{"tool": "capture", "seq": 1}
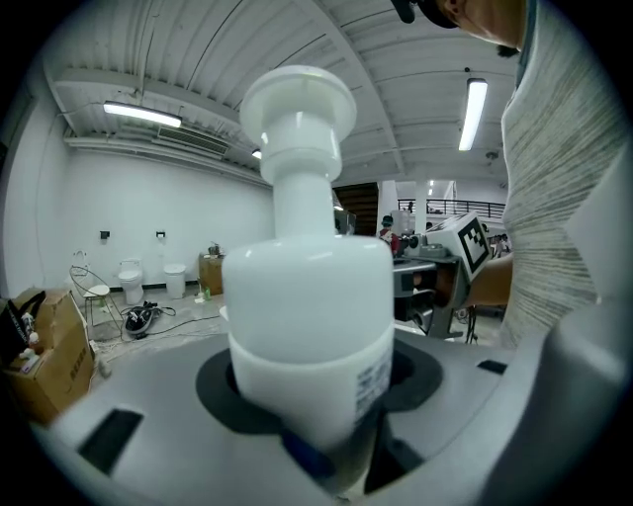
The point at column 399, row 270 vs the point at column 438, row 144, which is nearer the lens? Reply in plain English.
It's the point at column 399, row 270.
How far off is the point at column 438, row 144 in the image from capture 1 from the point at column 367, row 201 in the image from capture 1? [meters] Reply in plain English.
Best guess: 2.35 m.
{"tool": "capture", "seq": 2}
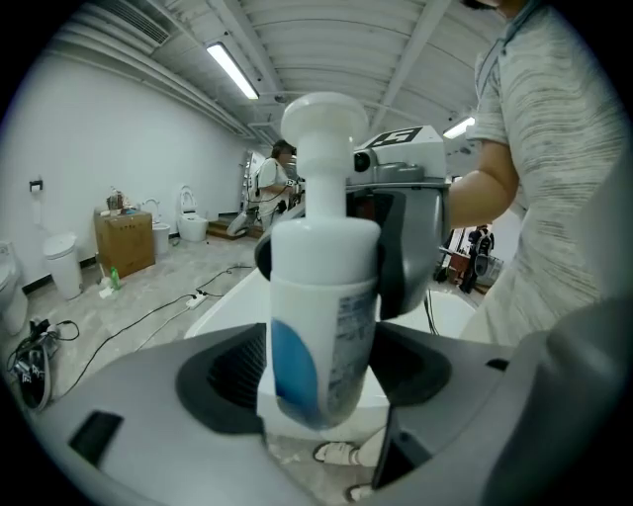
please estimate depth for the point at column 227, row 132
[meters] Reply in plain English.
It's 2.68 m away.
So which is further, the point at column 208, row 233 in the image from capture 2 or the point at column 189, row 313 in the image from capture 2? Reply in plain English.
That would be the point at column 208, row 233 in the image from capture 2.
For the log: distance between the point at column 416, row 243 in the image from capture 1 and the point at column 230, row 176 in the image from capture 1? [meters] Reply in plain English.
The distance is about 3.83 m.
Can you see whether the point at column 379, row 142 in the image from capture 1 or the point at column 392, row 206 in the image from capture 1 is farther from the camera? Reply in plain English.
The point at column 392, row 206 in the image from capture 1, it's more distant.
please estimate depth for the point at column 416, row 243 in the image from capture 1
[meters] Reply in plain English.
It's about 0.18 m away.
